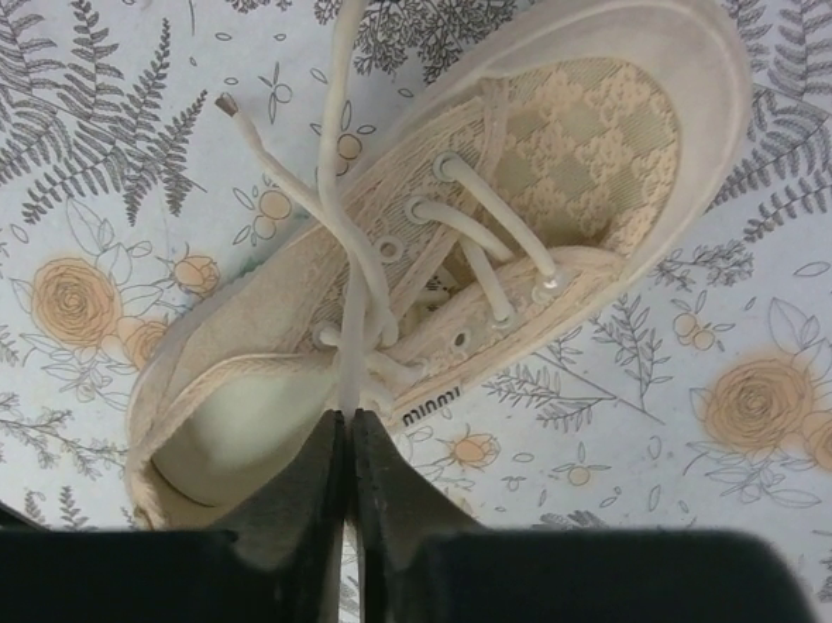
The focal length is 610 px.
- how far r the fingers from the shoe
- 11 centimeters.
